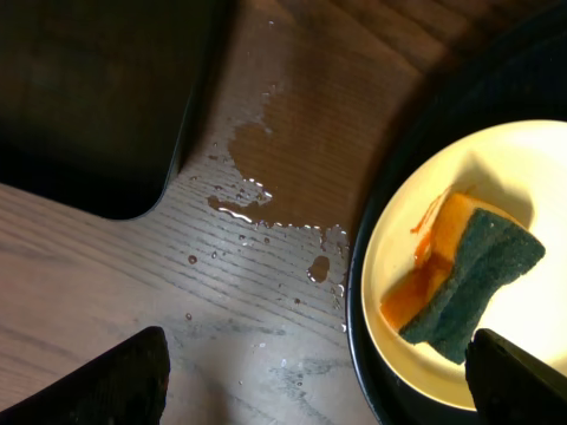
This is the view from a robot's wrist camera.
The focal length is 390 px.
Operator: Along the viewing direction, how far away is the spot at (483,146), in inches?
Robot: The estimated depth of the spot at (483,146) from the camera is 8 inches.
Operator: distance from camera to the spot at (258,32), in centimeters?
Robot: The range from the camera to the spot at (258,32) is 21 centimeters.
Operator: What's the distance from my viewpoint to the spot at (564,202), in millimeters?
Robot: The camera is separated from the spot at (564,202) by 216 millimeters.
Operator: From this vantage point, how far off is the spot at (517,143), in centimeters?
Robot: From where the picture was taken, the spot at (517,143) is about 20 centimeters away.
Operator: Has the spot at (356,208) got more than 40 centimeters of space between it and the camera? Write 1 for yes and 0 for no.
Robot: 0
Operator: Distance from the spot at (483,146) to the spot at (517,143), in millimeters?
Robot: A straight line from the spot at (517,143) to the spot at (483,146) would be 19 millimeters long.
